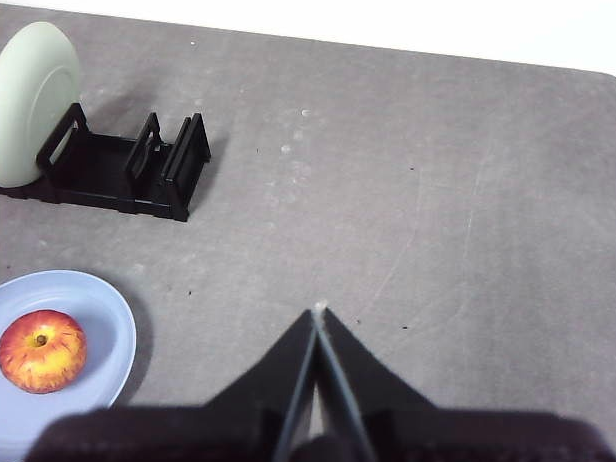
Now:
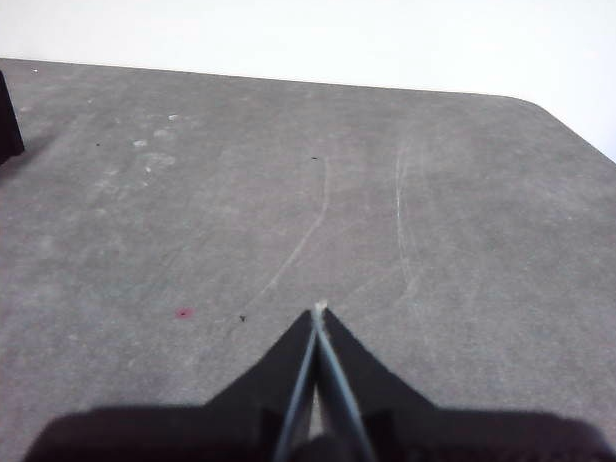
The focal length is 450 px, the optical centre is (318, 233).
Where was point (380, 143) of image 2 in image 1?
[468, 149]
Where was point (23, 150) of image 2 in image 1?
[210, 156]
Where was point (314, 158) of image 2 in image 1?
[412, 169]
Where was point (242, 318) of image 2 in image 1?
[358, 321]
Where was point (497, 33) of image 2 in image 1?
[608, 20]
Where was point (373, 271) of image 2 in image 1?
[440, 291]
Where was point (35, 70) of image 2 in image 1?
[192, 42]
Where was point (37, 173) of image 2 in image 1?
[225, 183]
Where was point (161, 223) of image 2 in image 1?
[308, 238]
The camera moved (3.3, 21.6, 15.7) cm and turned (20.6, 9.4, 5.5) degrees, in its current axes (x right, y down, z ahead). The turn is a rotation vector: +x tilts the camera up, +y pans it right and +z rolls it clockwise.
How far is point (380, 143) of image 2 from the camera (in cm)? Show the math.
Same point in image 1: (468, 149)
Lens distortion: small
Corrected for the turn = (468, 149) rotated by (-20.6, -9.4, -5.5) degrees = (388, 303)
Parallax in y = 303 - 143 = 160 px
Pixels from centre = 303 - 233 = 70 px
Depth = (focal length × move down - pixels from centre × move ahead) / parallax = (450 × 21.6 - 70 × 15.7) / 160 = (9720 - 1099) / 160 = 8621 / 160 = 53.9 cm
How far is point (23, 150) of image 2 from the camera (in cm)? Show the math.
Same point in image 1: (210, 156)
Lens distortion: small
Corrected for the turn = (210, 156) rotated by (-20.6, -9.4, -5.5) degrees = (127, 335)
Parallax in y = 335 - 150 = 185 px
Pixels from centre = 335 - 233 = 102 px
Depth = (focal length × move down - pixels from centre × move ahead) / parallax = (450 × 21.6 - 102 × 15.7) / 185 = (9720 - 1601.4) / 185 = 8118.6 / 185 = 43.9 cm
